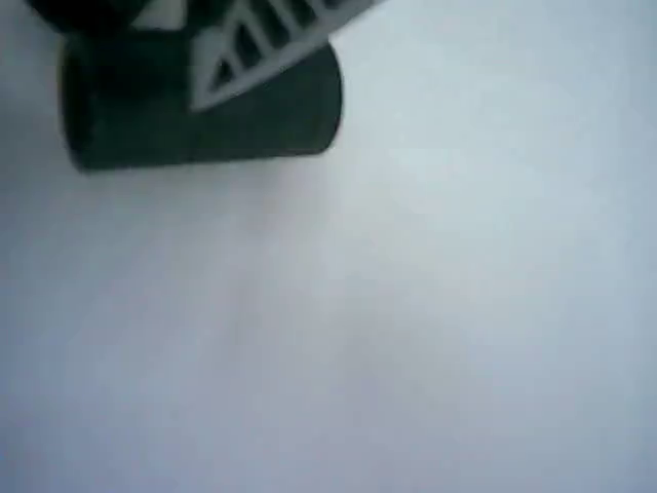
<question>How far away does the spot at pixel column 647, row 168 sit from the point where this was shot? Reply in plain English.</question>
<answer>That's 13.8 cm.</answer>
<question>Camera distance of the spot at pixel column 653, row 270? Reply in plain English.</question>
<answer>Around 14.5 cm.</answer>
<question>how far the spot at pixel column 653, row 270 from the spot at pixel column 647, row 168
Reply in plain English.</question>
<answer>About 3.2 cm apart.</answer>
